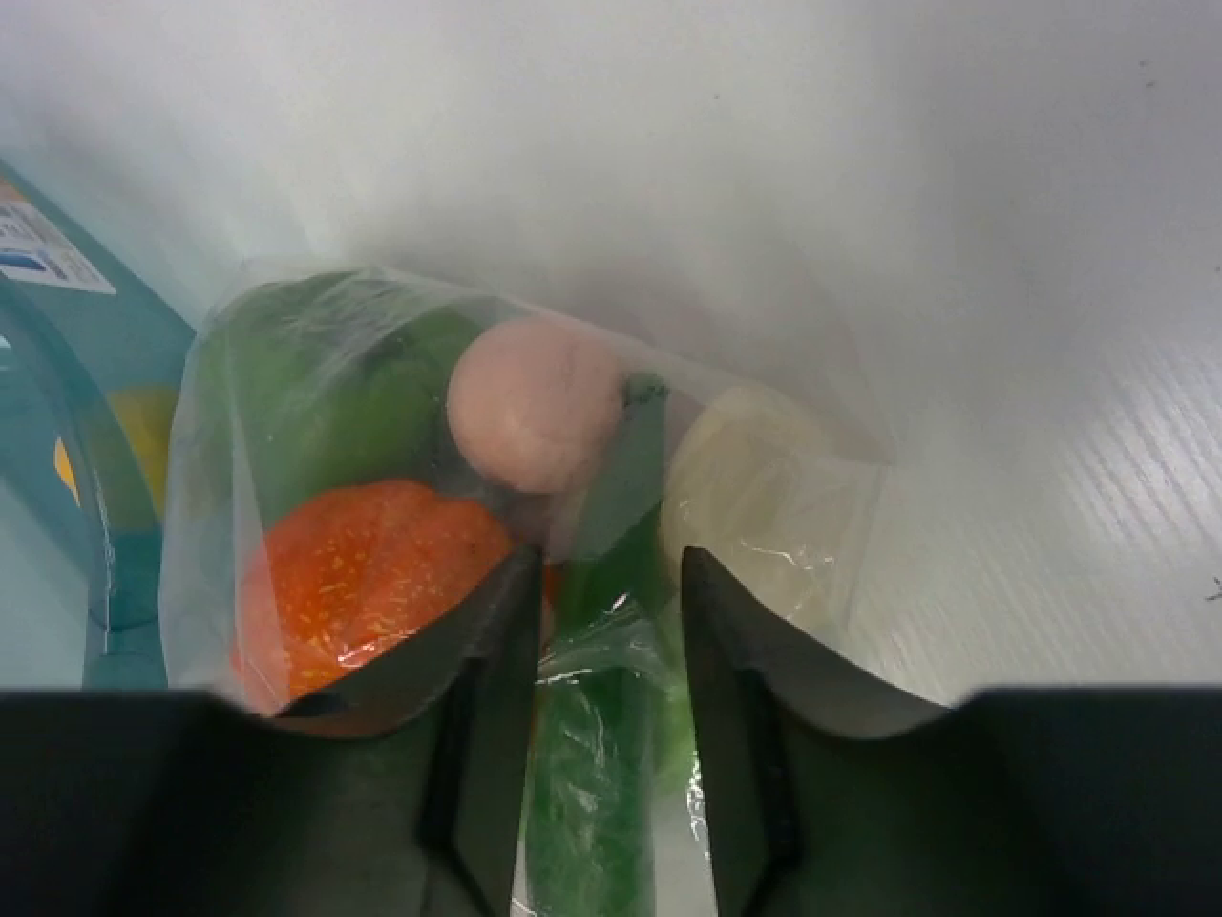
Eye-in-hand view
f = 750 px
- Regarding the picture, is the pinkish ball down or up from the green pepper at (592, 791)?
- Up.
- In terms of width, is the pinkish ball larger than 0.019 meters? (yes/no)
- Yes.
